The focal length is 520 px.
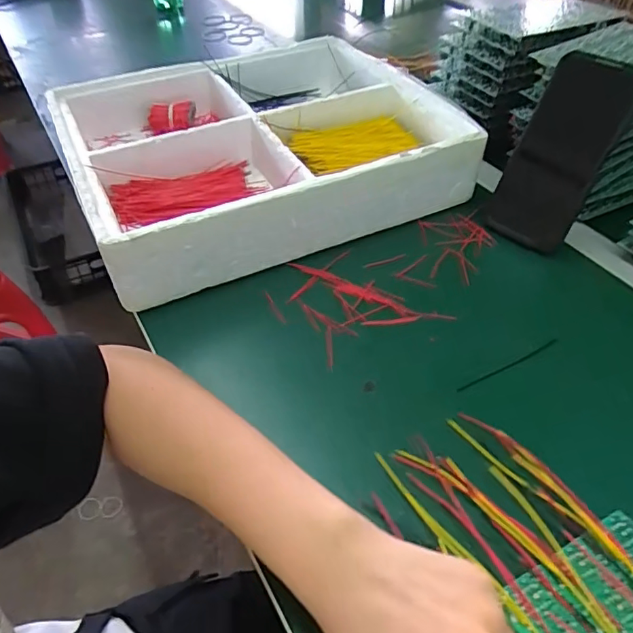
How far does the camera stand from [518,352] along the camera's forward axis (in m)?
0.42

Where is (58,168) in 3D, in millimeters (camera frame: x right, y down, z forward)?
(-1023, -586, 2064)

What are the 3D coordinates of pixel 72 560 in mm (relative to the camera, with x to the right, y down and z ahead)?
(-472, 472, 1006)

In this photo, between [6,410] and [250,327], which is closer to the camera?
[6,410]

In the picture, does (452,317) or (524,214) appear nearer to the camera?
(452,317)

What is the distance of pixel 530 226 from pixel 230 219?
0.29 meters

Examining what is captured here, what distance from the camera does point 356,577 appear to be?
25.1 centimetres

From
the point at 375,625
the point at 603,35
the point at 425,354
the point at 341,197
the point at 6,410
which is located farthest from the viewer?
the point at 603,35

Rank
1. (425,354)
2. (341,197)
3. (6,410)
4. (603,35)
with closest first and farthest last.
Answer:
(6,410) → (425,354) → (341,197) → (603,35)

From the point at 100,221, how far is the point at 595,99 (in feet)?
1.43

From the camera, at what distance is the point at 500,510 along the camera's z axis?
12.67 inches

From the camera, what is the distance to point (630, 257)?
490 millimetres

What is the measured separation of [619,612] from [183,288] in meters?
0.38

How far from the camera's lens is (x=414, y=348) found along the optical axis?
0.42 m

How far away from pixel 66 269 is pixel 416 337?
140.3 centimetres

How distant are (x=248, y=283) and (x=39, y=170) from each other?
210.3 centimetres

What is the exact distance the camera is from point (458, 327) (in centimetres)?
44.2

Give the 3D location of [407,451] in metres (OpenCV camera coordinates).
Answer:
(0.063, 0.093, 0.358)

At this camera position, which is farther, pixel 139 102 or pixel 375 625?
pixel 139 102

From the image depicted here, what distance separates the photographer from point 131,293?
0.44 m

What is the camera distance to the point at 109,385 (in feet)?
1.10

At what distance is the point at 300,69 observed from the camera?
70.9 centimetres

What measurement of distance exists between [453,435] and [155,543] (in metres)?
0.97
